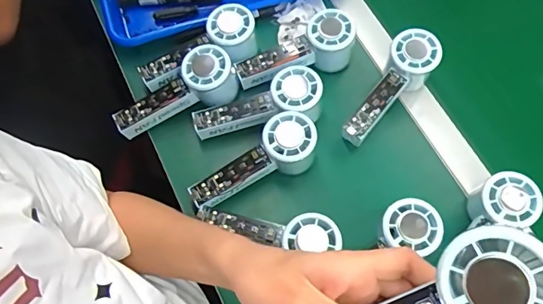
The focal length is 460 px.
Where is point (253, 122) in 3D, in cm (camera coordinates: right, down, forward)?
(-2.2, -3.5, 53.4)

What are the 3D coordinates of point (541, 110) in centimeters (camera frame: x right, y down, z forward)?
(51.9, -8.1, 88.2)

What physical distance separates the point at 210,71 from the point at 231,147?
0.100 meters

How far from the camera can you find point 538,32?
0.821m

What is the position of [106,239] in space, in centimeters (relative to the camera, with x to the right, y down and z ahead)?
(-13.5, 7.2, 37.6)

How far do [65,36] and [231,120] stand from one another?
0.402 metres

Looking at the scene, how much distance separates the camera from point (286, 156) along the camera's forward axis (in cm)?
48.5

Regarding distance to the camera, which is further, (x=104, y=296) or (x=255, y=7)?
(x=255, y=7)

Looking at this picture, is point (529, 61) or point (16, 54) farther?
point (529, 61)

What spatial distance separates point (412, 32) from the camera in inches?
21.11

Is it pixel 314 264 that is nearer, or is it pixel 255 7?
pixel 314 264

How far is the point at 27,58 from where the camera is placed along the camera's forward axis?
76.5 cm

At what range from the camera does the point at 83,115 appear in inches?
34.80

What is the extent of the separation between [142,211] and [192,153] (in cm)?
17.0

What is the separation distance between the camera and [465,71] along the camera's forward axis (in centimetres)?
90.8

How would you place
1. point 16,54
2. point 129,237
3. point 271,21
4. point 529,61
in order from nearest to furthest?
point 129,237, point 271,21, point 16,54, point 529,61

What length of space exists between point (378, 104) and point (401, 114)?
5.8 centimetres

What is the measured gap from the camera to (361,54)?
58.1cm

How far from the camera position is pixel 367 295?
0.908 ft

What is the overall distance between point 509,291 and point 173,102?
407 mm

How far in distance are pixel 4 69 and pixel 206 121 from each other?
46.1cm

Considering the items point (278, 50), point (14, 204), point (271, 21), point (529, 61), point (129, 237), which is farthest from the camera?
point (529, 61)

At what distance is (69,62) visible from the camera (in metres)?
0.787
